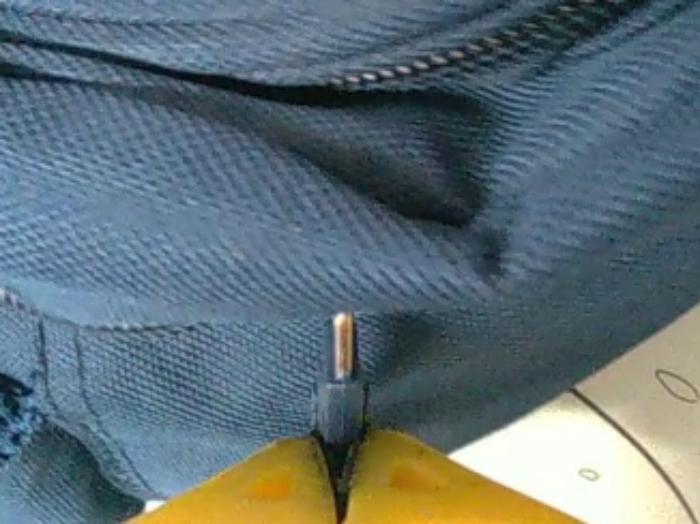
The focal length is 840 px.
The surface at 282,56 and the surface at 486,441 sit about 0.083 meters from each other.
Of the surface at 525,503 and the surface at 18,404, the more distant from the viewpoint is the surface at 18,404.
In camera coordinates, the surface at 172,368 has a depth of 0.105 meters.
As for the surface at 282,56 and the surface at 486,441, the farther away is the surface at 486,441.
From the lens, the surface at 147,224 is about 0.081 meters away.
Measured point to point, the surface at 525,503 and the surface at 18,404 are 0.069 meters apart.
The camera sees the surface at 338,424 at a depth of 0.094 meters.
